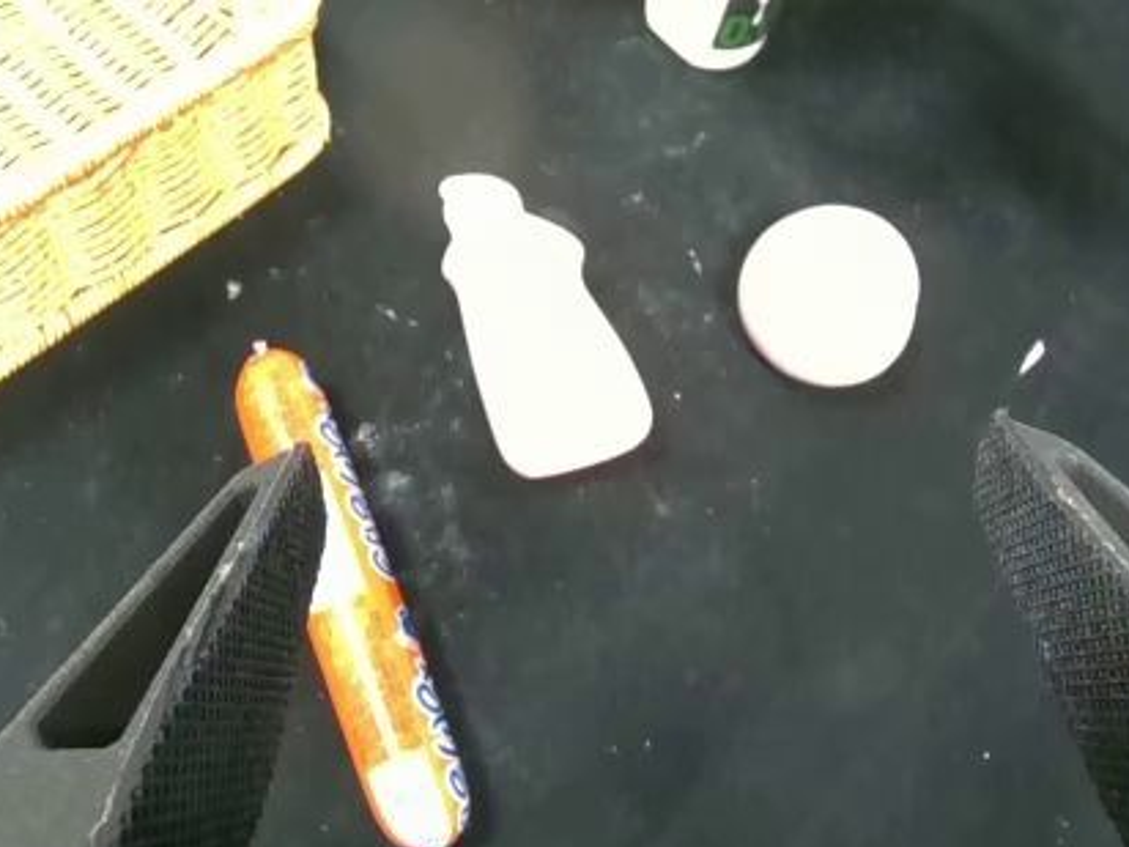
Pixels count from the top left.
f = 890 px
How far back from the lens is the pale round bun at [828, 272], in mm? approximately 327 mm
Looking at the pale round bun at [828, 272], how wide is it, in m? approximately 0.065 m
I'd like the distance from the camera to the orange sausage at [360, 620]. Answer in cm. approximately 26.1 cm
